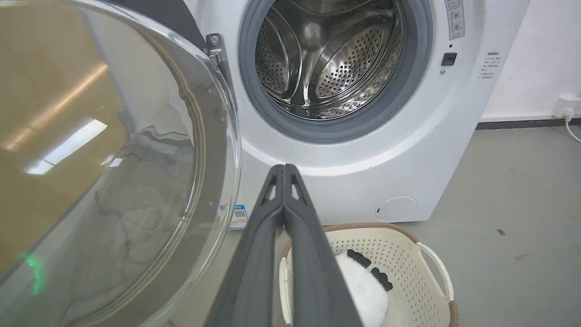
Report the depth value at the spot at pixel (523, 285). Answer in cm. 50.5 cm
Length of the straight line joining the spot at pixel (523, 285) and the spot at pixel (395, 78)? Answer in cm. 59.9 cm
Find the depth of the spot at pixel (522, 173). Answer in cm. 79.3 cm
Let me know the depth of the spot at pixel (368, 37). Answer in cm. 68.9 cm
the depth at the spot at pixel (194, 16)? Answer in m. 0.337 m
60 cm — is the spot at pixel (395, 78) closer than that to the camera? yes
